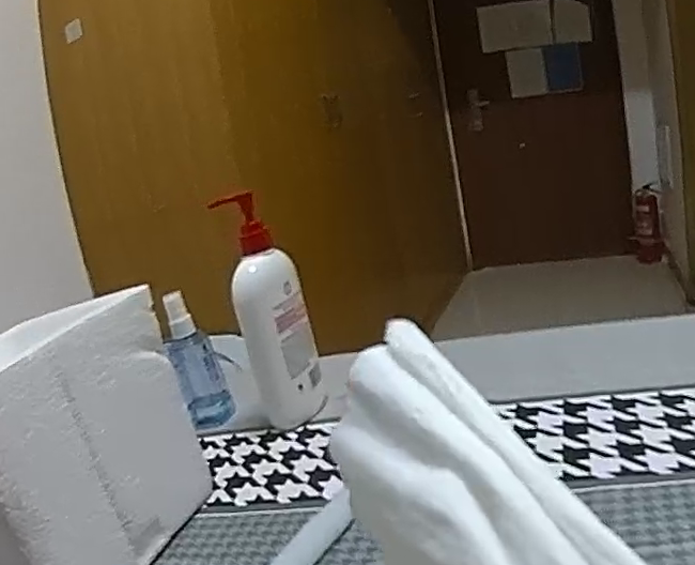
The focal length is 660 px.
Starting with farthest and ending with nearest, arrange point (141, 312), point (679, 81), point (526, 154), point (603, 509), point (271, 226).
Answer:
point (526, 154), point (679, 81), point (271, 226), point (141, 312), point (603, 509)

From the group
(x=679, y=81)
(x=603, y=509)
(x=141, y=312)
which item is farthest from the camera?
(x=679, y=81)

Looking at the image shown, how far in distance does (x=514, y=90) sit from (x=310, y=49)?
1.992 m

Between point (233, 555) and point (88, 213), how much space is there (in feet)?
5.386

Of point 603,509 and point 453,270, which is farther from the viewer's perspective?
point 453,270

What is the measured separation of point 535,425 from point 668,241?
328.3 centimetres

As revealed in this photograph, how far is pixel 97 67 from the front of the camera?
1.685m

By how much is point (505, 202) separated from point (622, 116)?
88.4 cm

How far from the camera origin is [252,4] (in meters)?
1.729

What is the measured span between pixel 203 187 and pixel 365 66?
1199 millimetres

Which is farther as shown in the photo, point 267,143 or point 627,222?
point 627,222

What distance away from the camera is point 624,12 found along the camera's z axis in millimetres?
3381

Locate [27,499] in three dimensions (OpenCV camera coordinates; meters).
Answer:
(-0.184, 0.102, 0.319)

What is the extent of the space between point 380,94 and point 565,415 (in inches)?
98.14

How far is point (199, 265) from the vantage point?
68.55 inches

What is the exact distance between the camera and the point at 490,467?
0.442 ft

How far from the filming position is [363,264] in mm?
2363

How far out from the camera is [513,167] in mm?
3849

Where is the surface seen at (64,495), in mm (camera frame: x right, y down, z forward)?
(-170, 108, 343)

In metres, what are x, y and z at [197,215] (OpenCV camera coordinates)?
(-0.398, -0.187, 1.700)

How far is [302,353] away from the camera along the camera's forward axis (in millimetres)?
550

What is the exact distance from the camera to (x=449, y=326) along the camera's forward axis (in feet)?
10.347

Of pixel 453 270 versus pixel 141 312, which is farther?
pixel 453 270
